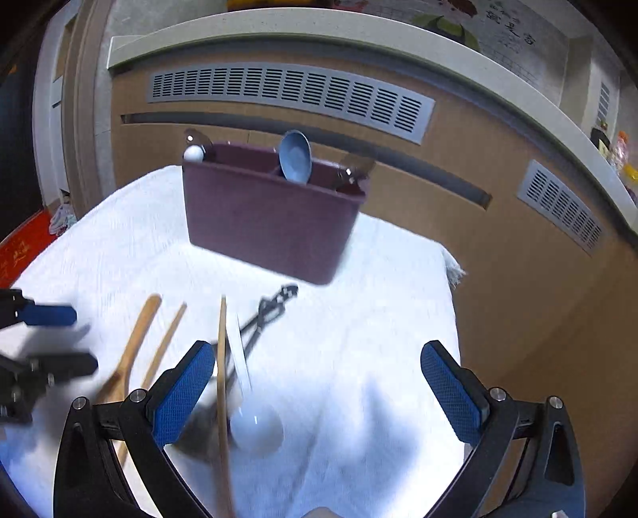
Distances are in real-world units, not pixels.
**Question:** what is distance between pixel (449, 103) and pixel (178, 97)
No need to be exact. Answer in a sentence.
**Answer:** The actual distance between pixel (449, 103) and pixel (178, 97) is close to 0.51 m.

**Question:** what is distance between pixel (334, 233) and pixel (253, 120)
No need to be exact. Answer in a sentence.
**Answer:** The actual distance between pixel (334, 233) and pixel (253, 120) is close to 0.32 m.

**Question:** what is distance between pixel (494, 139) and pixel (359, 263)
No need to be exact. Answer in a sentence.
**Answer:** The actual distance between pixel (494, 139) and pixel (359, 263) is close to 0.30 m.

**Question:** What's the camera depth reading for pixel (253, 120)? No need to be exact. Answer in a sentence.
**Answer:** The distance from the camera to pixel (253, 120) is 0.38 m.

**Question:** Pixel (314, 196) is how far from the camera? No need to be exact. Answer in a sentence.
**Answer:** Pixel (314, 196) has a depth from the camera of 0.20 m.

